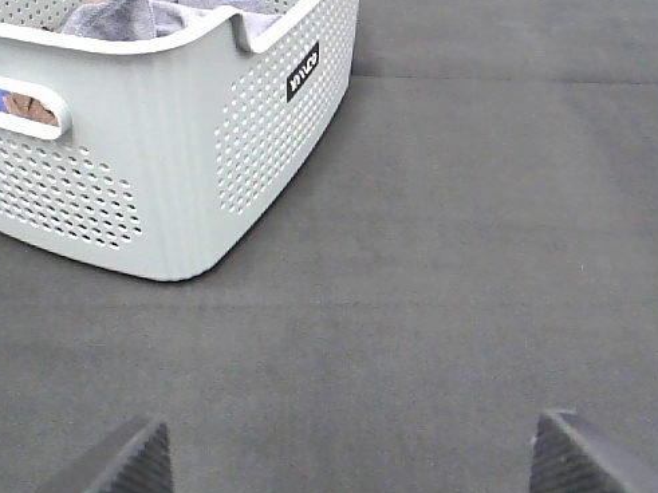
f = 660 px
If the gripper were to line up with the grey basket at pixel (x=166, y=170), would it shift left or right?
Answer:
Going by the photo, left.
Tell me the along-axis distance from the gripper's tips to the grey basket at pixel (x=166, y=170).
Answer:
29.8 centimetres or so.
